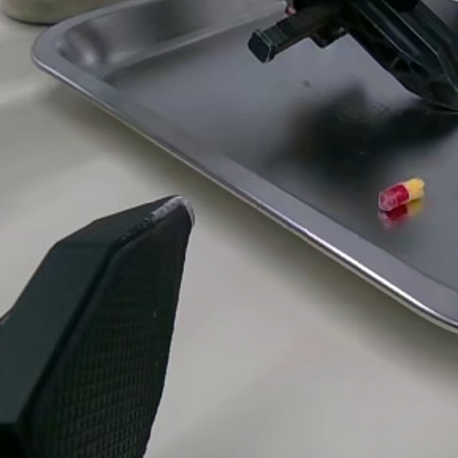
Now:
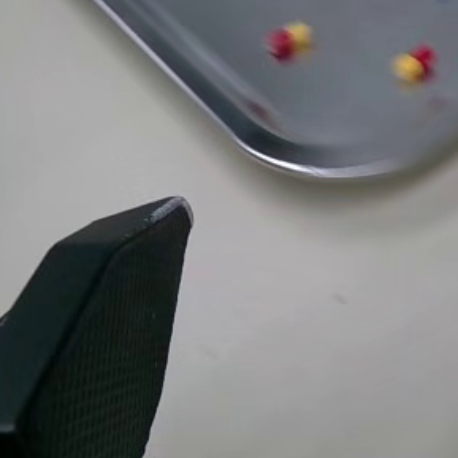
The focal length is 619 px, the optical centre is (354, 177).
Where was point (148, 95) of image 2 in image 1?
[247, 263]
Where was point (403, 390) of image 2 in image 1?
out of view
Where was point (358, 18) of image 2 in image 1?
out of view
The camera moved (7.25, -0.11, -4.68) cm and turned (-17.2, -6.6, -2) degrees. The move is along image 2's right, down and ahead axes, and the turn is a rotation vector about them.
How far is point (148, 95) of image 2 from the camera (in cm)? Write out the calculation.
In image 1: (247, 263)
Lens distortion: small
Corrected for the turn = (247, 263) rotated by (17.2, 6.6, 2) degrees = (320, 73)
Disparity in x = 320 - 148 = 172 px
Pixels from centre = 320 - 354 = -34 px
Depth = (focal length * move right - pixels from centre * move ahead) / disparity = (619 * 7.25 - (-34) * (-4.68)) / 172 = (4487.75 - 159.12) / 172 = 4328.63 / 172 = 25.2 cm
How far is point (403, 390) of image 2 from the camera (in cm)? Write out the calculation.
In image 1: out of view, so can't triangulate
Depth ~ 16.7 cm
